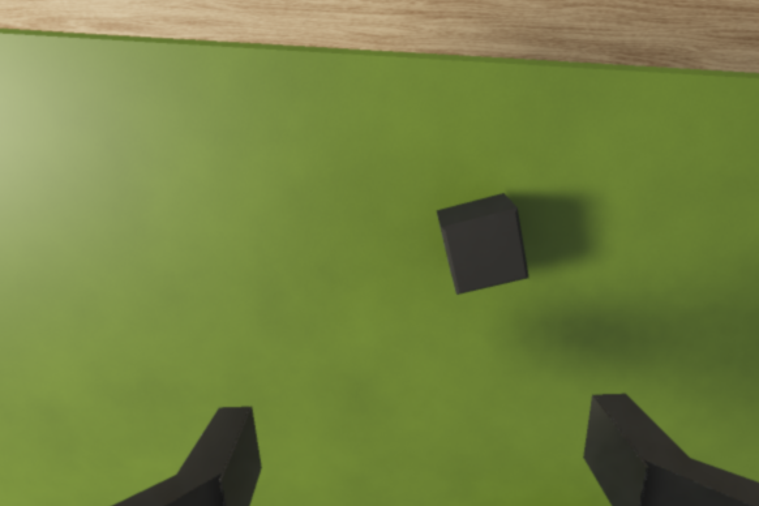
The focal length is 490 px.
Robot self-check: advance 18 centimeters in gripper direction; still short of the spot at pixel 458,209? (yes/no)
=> No
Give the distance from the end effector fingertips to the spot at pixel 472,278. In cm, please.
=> About 6.6 centimeters
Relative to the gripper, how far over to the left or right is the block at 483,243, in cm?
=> 2.6 centimeters right
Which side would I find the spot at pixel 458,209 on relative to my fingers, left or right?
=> Right
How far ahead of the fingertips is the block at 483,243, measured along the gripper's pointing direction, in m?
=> About 0.052 meters
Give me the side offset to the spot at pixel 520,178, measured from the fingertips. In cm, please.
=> 4.5 centimeters right
